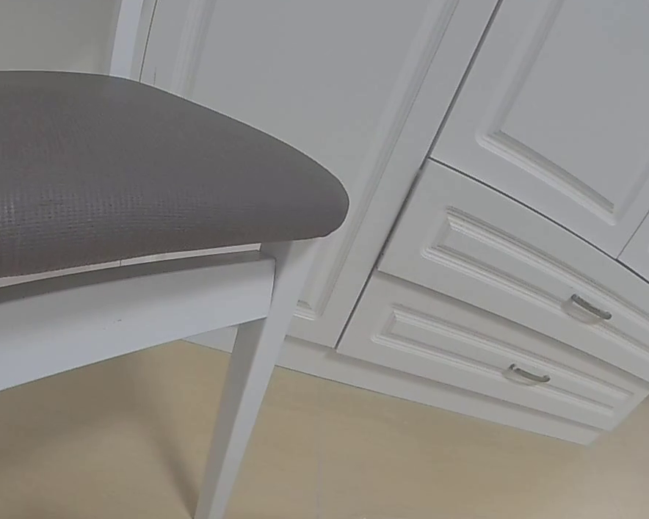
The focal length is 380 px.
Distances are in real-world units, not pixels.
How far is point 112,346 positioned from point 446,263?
1.704 feet

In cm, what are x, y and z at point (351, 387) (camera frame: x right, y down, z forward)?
(5.5, 25.3, 72.8)

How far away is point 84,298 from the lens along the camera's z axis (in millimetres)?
143

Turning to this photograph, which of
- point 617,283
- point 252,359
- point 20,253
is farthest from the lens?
point 617,283

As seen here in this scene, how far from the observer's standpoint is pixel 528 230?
56.3 centimetres

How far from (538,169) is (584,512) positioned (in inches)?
28.51

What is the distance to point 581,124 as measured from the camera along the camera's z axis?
0.506m

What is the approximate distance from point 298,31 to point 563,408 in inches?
35.21

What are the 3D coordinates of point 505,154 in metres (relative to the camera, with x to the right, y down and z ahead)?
(0.256, -0.160, 0.531)

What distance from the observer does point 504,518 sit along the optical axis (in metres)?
0.544

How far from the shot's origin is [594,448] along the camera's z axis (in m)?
0.844

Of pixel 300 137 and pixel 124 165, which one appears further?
pixel 300 137

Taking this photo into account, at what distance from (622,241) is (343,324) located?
51.7cm

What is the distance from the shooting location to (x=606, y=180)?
1.764 feet

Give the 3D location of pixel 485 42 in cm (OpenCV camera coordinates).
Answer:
(20.5, -29.2, 46.8)

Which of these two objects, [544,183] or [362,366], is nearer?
[544,183]

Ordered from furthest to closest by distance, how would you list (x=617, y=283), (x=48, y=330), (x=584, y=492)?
(x=584, y=492), (x=617, y=283), (x=48, y=330)

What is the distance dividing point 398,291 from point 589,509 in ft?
2.246

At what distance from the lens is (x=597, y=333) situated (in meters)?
0.640

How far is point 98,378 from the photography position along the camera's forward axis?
0.537 meters

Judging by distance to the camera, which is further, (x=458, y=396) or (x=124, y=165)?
(x=458, y=396)

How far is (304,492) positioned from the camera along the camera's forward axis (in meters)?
0.481

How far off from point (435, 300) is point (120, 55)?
567 millimetres
